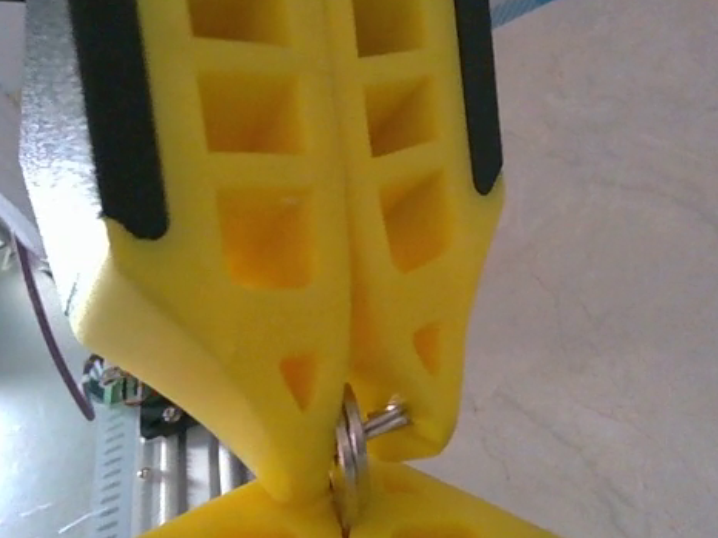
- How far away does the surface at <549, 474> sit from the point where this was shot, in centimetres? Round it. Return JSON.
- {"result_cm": 37}
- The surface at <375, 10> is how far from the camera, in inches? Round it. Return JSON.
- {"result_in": 3}
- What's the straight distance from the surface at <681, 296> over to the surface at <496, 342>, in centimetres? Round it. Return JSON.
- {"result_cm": 12}
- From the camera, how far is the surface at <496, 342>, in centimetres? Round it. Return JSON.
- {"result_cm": 44}
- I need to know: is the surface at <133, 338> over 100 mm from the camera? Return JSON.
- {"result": false}
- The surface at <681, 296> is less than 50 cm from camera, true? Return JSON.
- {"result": true}
